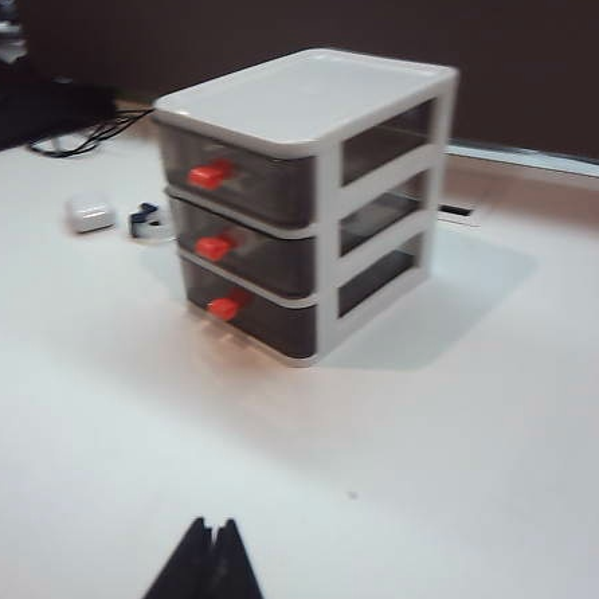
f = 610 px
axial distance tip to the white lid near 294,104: 31.9 centimetres
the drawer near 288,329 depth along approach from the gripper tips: 26.4 centimetres
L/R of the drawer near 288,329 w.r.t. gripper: right
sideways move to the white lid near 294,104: right: 1.5 centimetres
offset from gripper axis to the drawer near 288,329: right: 1.3 centimetres, down: 13.5 centimetres
